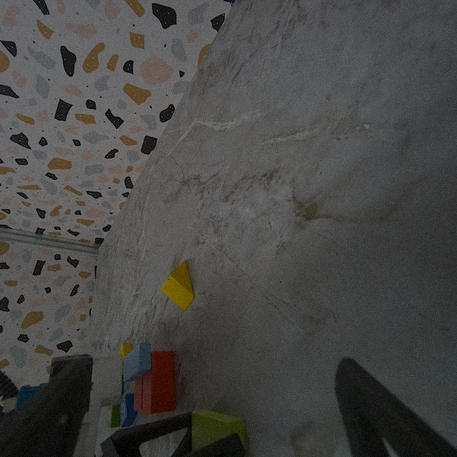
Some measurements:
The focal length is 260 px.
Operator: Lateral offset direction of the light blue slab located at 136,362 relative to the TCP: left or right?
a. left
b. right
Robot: a.
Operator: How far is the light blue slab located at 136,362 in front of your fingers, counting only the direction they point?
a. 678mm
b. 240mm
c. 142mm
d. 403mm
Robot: c.
